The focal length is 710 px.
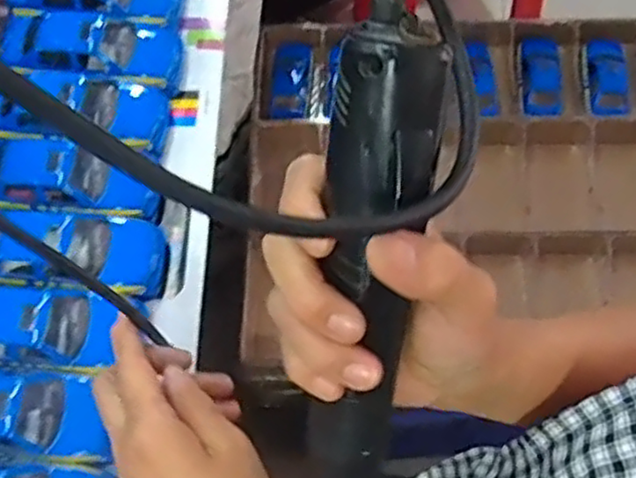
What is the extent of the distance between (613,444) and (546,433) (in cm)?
4.3

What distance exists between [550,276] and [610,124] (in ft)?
0.660

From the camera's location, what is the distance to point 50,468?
40.0 centimetres

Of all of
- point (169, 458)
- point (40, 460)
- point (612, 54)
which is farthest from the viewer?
point (612, 54)

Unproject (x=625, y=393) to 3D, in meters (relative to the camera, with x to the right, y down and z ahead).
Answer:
(0.131, 0.066, 0.300)

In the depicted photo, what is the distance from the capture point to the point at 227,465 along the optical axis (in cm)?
31.8

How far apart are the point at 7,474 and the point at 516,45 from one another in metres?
0.788

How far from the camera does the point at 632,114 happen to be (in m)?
0.880

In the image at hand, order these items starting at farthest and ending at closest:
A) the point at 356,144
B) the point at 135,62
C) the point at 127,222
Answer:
the point at 135,62 → the point at 127,222 → the point at 356,144

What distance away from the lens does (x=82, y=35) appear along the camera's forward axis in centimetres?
51.1

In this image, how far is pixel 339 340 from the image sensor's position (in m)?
0.257

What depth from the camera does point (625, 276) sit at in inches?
32.43

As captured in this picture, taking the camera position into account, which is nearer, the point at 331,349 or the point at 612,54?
the point at 331,349

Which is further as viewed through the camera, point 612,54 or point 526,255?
point 612,54

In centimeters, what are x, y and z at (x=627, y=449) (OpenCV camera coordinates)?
(12.6, 8.6, 28.7)

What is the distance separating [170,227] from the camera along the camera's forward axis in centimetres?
48.2

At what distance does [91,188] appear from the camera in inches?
18.51

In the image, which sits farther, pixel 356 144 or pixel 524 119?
pixel 524 119

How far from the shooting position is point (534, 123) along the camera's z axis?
873 millimetres

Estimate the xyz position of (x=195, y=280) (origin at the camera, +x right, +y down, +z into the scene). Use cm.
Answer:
(-8.3, 2.8, 47.7)

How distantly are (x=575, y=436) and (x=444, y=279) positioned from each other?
0.450 feet

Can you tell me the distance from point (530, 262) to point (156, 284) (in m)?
0.502

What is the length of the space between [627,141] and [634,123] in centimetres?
2.2
